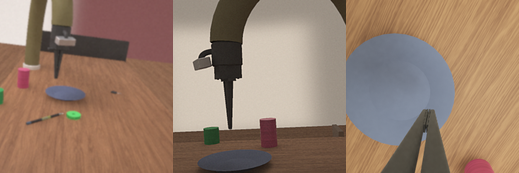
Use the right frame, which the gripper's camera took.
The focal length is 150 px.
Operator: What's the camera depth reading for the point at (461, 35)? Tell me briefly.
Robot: It's roughly 20.9 cm from the lens.
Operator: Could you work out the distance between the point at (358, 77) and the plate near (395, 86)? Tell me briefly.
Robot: Just about 5.2 cm.
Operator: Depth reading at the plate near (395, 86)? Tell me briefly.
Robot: Around 22.1 cm.
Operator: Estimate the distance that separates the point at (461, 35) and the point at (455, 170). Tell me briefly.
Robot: Approximately 22.1 cm.
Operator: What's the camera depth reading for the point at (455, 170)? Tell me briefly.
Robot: Roughly 24.9 cm.
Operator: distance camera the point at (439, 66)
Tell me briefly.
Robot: The camera is 20.4 cm from the point at (439, 66).
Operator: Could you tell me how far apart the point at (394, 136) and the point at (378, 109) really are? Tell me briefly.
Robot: About 4.8 cm apart.
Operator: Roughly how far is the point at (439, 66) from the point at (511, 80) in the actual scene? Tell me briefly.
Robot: About 11.4 cm, straight-line.
